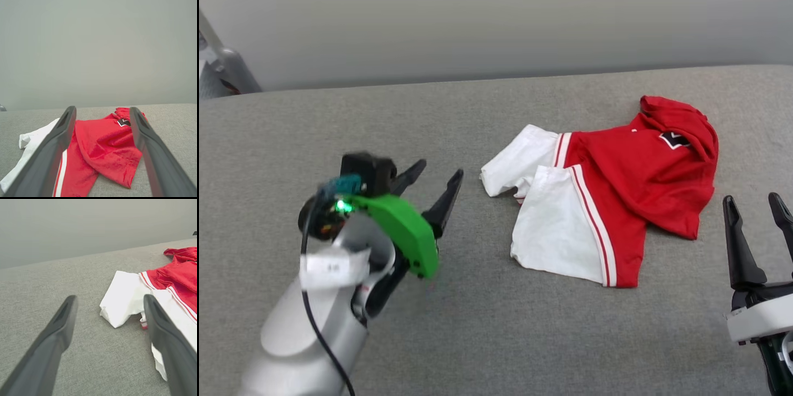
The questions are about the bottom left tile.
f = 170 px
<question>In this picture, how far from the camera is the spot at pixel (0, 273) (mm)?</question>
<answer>328 mm</answer>
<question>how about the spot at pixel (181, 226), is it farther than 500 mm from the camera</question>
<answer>Yes</answer>
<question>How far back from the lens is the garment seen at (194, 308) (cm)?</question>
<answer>27.0 cm</answer>
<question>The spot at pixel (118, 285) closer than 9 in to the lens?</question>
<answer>No</answer>
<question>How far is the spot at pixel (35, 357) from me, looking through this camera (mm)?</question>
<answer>67 mm</answer>
